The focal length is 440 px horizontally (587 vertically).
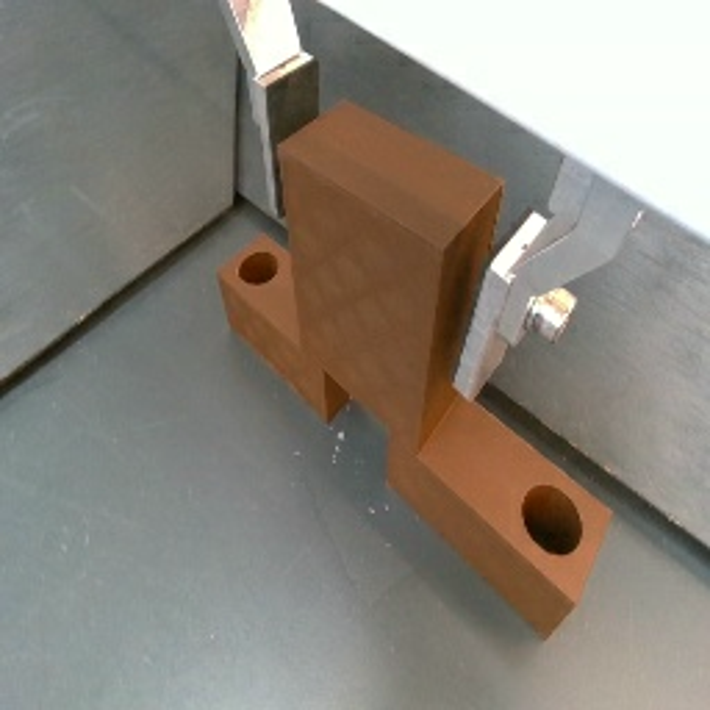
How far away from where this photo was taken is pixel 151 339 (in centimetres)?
23.1

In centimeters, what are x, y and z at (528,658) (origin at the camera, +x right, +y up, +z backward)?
(6.4, -7.9, -15.1)

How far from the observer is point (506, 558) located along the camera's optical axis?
0.483ft

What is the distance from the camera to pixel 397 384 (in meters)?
0.145

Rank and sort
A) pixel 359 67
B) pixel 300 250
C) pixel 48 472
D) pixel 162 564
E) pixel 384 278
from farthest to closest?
pixel 359 67, pixel 48 472, pixel 162 564, pixel 300 250, pixel 384 278

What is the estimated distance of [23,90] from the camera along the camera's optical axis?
8.58 inches

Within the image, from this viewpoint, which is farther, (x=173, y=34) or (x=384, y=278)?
(x=173, y=34)

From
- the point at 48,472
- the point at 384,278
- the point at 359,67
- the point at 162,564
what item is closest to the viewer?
the point at 384,278

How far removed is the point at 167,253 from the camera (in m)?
0.256

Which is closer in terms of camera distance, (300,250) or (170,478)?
(300,250)

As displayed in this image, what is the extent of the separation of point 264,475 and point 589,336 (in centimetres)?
14.5

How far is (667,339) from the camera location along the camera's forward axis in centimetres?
16.8

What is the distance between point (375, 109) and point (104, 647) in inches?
8.79

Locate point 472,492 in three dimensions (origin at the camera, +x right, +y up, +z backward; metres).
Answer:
(0.044, -0.035, -0.150)

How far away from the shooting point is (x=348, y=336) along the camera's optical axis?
0.153m

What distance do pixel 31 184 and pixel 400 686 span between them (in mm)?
244

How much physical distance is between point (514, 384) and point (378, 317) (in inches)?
3.56

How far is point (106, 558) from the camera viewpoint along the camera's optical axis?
0.171 m

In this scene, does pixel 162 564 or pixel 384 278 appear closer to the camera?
pixel 384 278

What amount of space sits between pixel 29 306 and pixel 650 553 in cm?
29.3

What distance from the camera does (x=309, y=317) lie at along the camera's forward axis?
166 millimetres

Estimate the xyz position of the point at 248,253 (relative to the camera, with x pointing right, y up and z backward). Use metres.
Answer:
(-0.049, 0.039, -0.218)

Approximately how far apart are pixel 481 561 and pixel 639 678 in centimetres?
5.8
